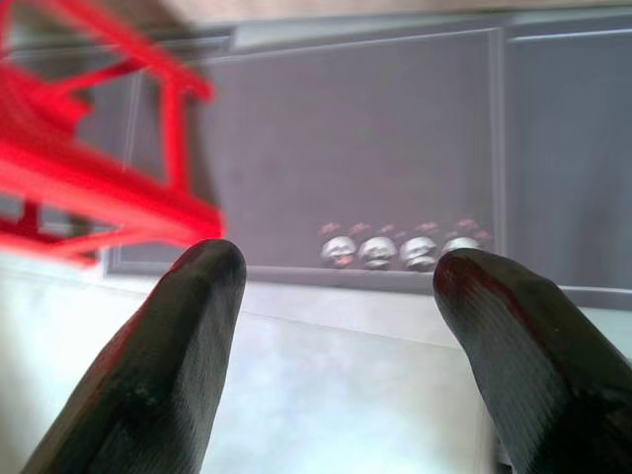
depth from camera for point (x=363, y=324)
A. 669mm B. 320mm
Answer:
A.
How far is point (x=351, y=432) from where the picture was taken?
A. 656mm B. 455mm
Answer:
A.
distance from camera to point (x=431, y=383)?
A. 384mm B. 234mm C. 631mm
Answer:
C.
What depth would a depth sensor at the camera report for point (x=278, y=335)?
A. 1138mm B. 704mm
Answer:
B.
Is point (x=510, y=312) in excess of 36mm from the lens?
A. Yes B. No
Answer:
A.
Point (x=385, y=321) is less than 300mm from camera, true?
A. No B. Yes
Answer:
A.
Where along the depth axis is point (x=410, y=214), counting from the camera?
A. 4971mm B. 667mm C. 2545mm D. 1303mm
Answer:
B.
